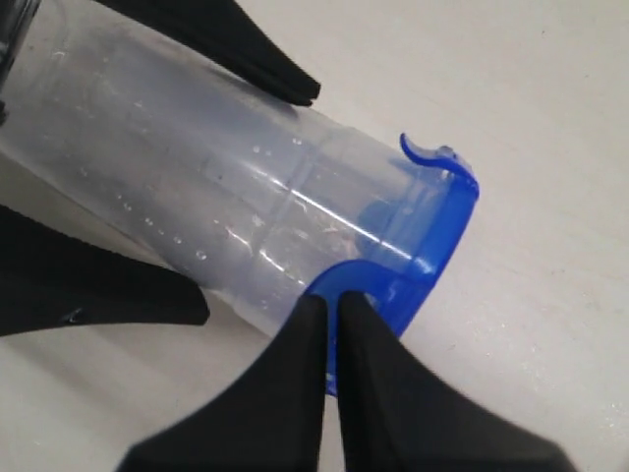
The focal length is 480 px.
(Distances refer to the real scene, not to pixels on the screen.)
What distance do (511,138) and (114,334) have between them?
186 mm

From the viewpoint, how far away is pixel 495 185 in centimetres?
20.6

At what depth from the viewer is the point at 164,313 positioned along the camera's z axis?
135 millimetres

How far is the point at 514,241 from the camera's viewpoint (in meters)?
0.202

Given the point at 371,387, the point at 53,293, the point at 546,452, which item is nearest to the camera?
the point at 546,452

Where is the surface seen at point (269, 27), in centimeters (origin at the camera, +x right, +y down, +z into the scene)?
(-1.9, -8.2, 21.1)

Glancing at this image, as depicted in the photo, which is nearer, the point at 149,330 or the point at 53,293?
the point at 53,293

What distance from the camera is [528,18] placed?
210 mm

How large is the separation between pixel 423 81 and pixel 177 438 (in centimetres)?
18.4

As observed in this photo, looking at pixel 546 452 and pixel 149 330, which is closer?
pixel 546 452

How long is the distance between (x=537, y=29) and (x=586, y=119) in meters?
0.044

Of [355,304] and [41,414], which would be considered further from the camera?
[41,414]

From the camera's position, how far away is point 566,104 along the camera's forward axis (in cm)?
20.8

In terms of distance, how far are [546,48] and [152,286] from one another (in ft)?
0.610

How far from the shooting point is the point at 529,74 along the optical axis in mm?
208

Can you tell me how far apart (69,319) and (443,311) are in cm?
13.9

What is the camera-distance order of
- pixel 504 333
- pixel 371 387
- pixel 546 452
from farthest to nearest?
1. pixel 504 333
2. pixel 371 387
3. pixel 546 452

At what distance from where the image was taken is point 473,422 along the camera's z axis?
63 mm

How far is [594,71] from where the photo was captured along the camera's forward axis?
20.9 cm

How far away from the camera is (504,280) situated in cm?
19.9

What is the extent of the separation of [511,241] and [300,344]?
0.465 ft

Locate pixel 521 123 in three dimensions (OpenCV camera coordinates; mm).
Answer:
(88, -40, 207)

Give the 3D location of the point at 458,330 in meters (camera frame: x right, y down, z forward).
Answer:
(0.059, 0.046, 0.196)
